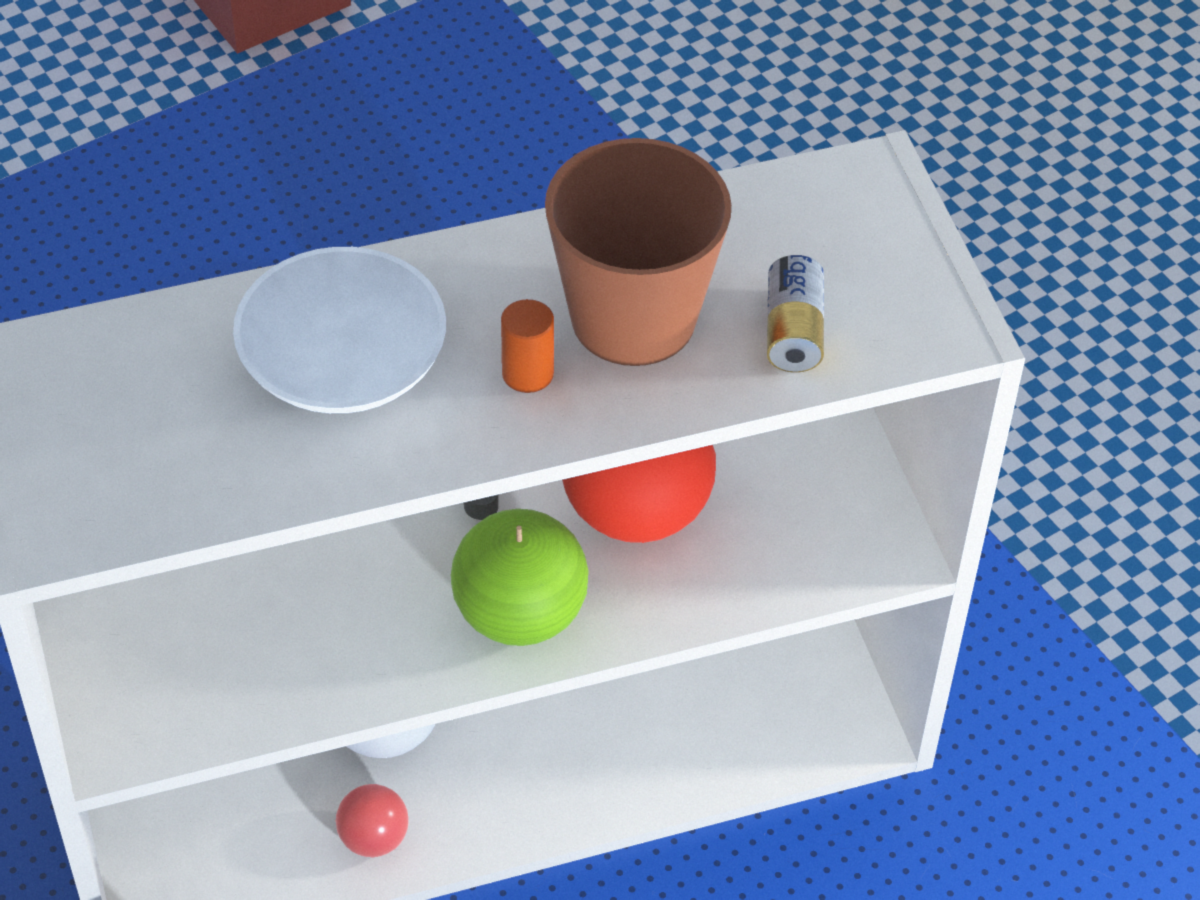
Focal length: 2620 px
From the viewpoint of this photo, the battery at (795, 313) is 1.19m away.
Measured from the camera, the closer of the cylinder at (527, 345) and the ball at (372, 820) is the cylinder.
Judging by eye, the bowl at (339, 329) is 1.21m from the camera.
